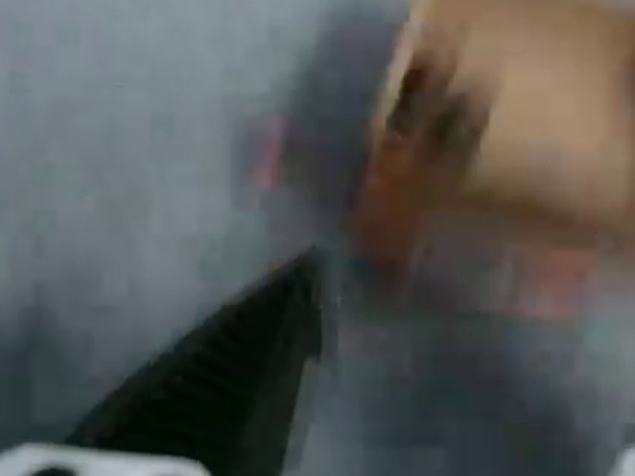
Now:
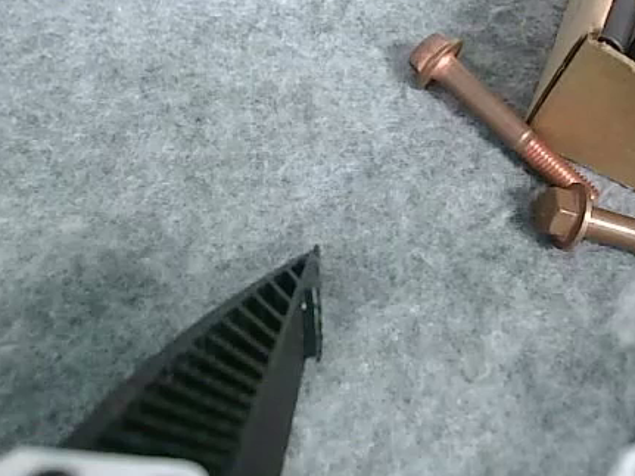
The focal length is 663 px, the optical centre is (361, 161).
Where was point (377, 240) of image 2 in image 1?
hidden
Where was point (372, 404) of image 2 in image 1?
hidden
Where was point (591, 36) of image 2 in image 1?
moved
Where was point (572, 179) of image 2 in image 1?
moved
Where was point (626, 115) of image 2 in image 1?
moved
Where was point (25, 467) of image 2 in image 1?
on the gripper
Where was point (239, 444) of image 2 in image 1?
on the gripper
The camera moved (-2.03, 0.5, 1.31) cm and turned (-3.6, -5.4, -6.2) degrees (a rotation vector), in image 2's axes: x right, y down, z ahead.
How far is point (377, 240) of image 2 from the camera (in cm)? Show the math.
Same point in image 1: hidden, so can't triangulate
Estimated depth ≈ 18.6 cm
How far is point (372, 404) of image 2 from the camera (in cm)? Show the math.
Same point in image 1: hidden, so can't triangulate
Estimated depth ≈ 16.1 cm
